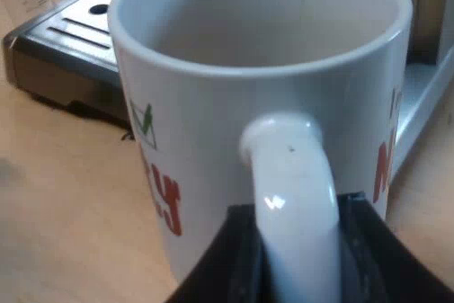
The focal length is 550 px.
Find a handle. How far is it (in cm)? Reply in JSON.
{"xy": [281, 148], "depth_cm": 11.5}
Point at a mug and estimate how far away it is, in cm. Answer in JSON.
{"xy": [262, 52], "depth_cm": 19.2}
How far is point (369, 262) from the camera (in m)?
0.085
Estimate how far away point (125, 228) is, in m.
0.359
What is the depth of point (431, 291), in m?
0.078
